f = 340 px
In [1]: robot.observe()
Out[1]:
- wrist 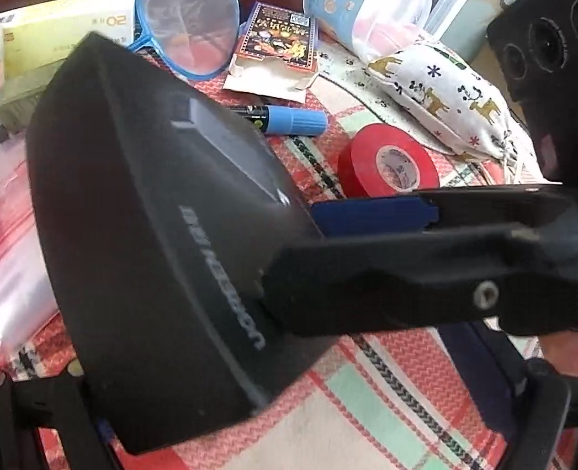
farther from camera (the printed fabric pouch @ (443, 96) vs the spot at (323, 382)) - The printed fabric pouch @ (443, 96).
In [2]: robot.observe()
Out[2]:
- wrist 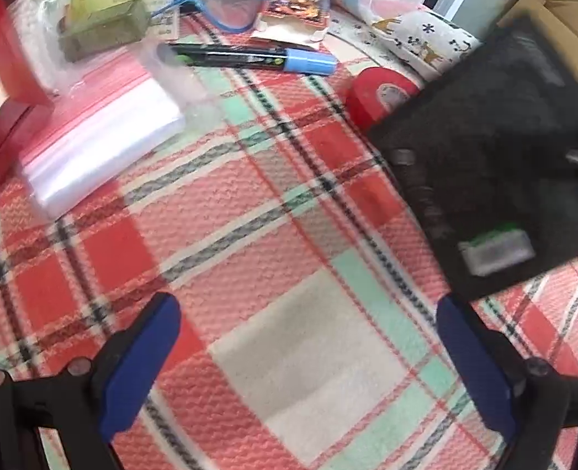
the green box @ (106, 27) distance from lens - 14.5cm.
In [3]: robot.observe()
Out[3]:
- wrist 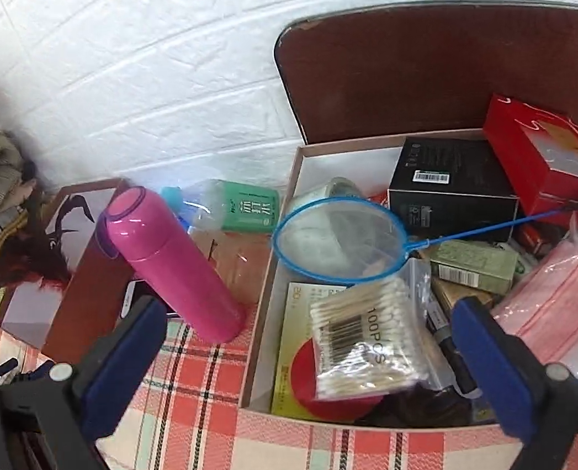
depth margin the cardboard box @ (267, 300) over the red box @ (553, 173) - 10.7cm.
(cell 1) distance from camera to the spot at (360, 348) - 16.4cm.
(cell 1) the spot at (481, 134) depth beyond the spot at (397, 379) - 6.5cm.
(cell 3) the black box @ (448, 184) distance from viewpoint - 22.5cm.
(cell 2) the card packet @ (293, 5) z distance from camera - 23.6cm.
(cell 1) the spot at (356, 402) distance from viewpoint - 15.1cm.
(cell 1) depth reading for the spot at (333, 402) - 14.8cm.
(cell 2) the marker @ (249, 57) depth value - 20.9cm.
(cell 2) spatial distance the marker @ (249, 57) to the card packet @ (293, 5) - 8.1cm.
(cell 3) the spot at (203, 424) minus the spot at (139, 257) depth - 4.5cm.
